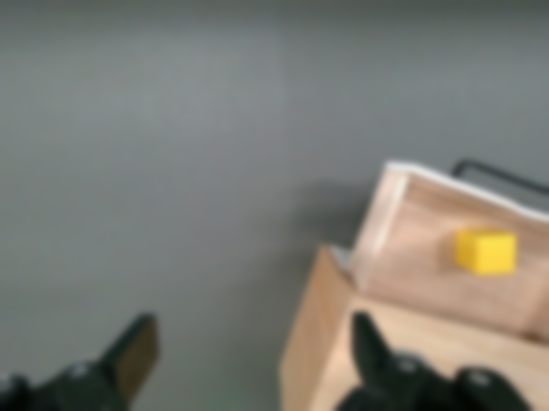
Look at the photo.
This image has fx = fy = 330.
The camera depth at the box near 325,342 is 0.414 m.
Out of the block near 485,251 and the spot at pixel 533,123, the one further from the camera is the spot at pixel 533,123.
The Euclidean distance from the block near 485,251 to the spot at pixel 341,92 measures 0.308 m.
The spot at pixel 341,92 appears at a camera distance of 0.527 m.
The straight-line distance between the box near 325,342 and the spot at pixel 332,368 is 0.032 m.
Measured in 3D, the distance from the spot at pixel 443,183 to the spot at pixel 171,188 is 0.405 m.
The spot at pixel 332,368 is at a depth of 0.393 m.
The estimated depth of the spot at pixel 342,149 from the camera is 0.546 m.
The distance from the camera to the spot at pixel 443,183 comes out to 0.370 m.
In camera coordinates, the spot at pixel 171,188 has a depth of 0.551 m.
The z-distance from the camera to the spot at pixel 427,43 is 0.515 m.
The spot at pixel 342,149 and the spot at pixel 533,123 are 0.322 m apart.
